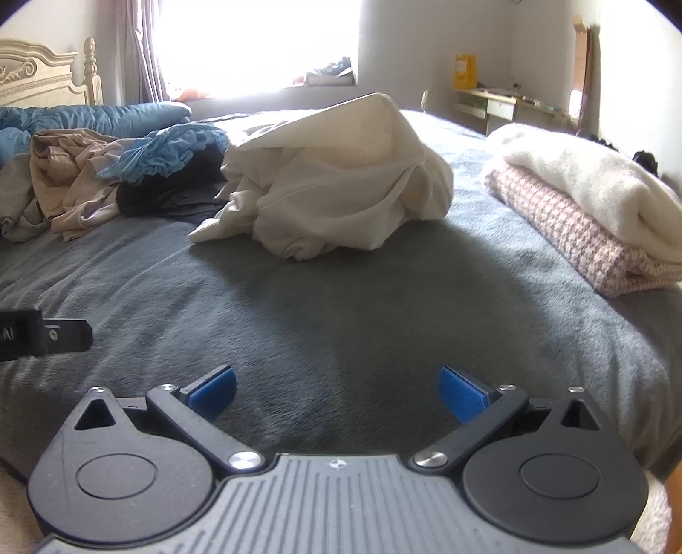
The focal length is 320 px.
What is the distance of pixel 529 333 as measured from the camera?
211 millimetres

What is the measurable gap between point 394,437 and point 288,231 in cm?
19.0

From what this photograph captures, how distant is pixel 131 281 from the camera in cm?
27.2

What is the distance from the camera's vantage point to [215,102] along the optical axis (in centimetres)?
185.6

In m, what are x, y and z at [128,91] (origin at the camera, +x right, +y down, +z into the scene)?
(-1.459, -1.390, 1.509)

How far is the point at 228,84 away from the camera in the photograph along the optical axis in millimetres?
2228

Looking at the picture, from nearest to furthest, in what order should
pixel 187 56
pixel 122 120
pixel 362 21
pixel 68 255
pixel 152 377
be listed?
1. pixel 152 377
2. pixel 68 255
3. pixel 122 120
4. pixel 362 21
5. pixel 187 56

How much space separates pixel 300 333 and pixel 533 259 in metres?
0.244

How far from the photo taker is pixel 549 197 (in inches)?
12.29

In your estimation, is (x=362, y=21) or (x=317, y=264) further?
(x=362, y=21)

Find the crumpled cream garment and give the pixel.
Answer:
[341,179]

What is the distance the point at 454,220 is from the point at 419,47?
2128 millimetres

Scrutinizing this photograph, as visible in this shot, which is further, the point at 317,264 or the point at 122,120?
the point at 122,120

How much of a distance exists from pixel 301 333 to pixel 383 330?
56 mm

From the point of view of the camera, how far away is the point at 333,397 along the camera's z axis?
0.586 feet

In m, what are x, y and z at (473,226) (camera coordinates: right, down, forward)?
(0.156, -0.078, 0.344)

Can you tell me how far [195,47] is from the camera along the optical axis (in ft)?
6.255

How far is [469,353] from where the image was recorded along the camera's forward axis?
0.655 ft

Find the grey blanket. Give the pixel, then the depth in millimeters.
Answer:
(341, 307), 239 millimeters
